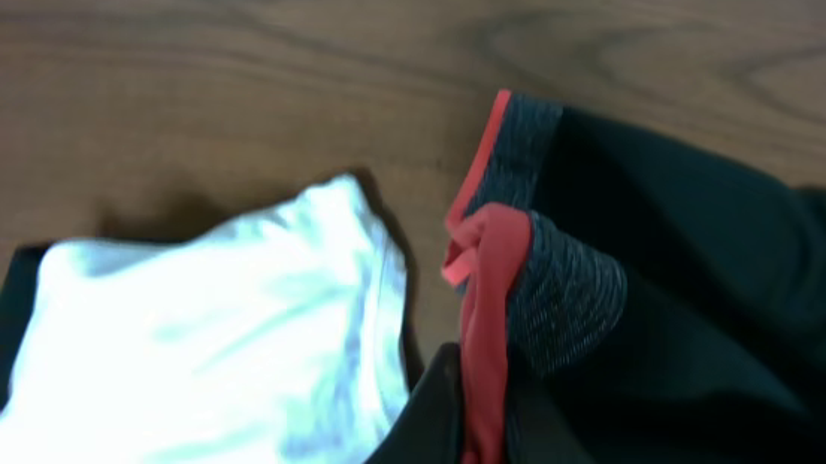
Prompt: Estimate how much forward motion is left before the fingertips come level with the white garment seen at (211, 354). Answer in inches. A rough figure will do. Answer in JSON.
Response: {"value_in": 4}

Prompt: How much lateral travel brings the tool tip in line with the white garment (inches)? A rough figure will do. Answer in JSON. Use signs: + is right.
Response: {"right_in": -5}

